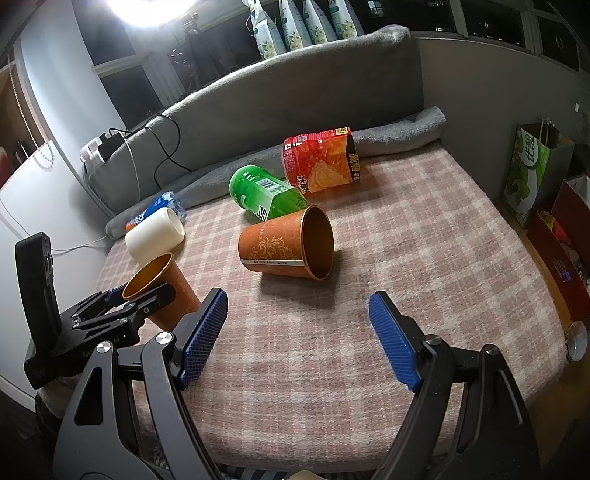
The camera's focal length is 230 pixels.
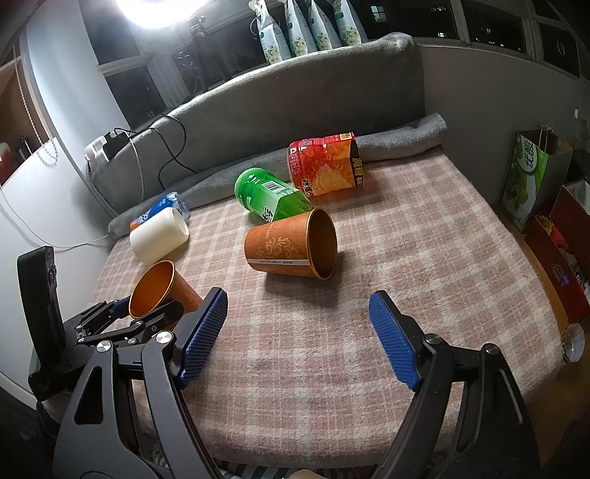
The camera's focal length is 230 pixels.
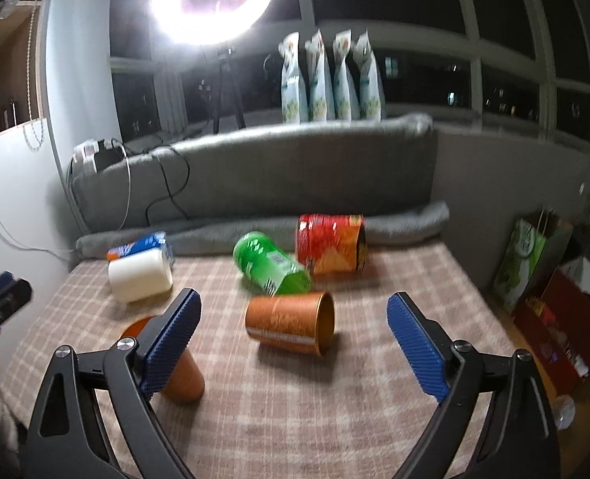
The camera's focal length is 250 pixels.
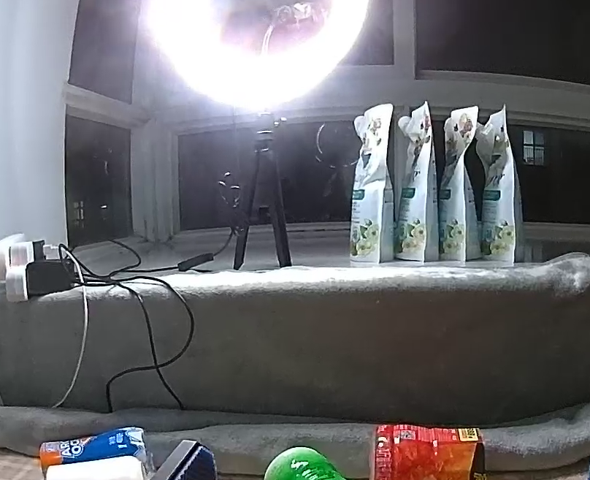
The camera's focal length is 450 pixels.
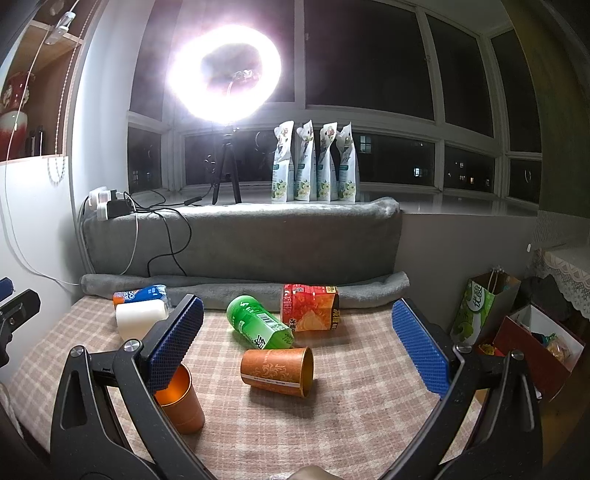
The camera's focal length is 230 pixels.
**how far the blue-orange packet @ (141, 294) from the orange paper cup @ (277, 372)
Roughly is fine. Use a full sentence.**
The blue-orange packet @ (141, 294) and the orange paper cup @ (277, 372) are 0.32 m apart.

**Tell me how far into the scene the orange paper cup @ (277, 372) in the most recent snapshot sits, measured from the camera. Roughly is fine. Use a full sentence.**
The camera sees the orange paper cup @ (277, 372) in the most recent snapshot at a depth of 0.23 m.

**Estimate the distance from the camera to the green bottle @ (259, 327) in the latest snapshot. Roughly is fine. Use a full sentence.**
Relative to the camera, the green bottle @ (259, 327) in the latest snapshot sits at a depth of 0.32 m.

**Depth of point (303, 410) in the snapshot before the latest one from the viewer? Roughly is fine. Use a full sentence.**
Point (303, 410) in the snapshot before the latest one sits 0.47 m from the camera.

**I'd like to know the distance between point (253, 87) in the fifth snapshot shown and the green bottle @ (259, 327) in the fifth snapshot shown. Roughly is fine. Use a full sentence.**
The actual distance between point (253, 87) in the fifth snapshot shown and the green bottle @ (259, 327) in the fifth snapshot shown is close to 0.54 m.

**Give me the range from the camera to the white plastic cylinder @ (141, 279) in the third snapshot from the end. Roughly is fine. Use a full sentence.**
The depth of the white plastic cylinder @ (141, 279) in the third snapshot from the end is 0.33 m.

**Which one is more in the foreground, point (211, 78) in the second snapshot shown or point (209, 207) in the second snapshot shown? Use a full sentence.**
Of point (211, 78) in the second snapshot shown and point (209, 207) in the second snapshot shown, nearest the camera position is point (209, 207) in the second snapshot shown.

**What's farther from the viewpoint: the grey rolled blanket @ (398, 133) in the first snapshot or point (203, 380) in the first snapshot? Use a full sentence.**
Of the grey rolled blanket @ (398, 133) in the first snapshot and point (203, 380) in the first snapshot, the one with the larger depth is the grey rolled blanket @ (398, 133) in the first snapshot.

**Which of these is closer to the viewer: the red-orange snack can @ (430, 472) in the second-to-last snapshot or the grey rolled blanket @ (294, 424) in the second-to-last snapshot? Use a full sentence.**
Comparing how far the red-orange snack can @ (430, 472) in the second-to-last snapshot and the grey rolled blanket @ (294, 424) in the second-to-last snapshot are from the camera, the nearer is the red-orange snack can.

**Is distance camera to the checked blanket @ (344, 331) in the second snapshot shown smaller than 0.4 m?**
Yes

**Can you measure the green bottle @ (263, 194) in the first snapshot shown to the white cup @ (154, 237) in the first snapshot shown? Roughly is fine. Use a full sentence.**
The green bottle @ (263, 194) in the first snapshot shown and the white cup @ (154, 237) in the first snapshot shown are 0.21 m apart.

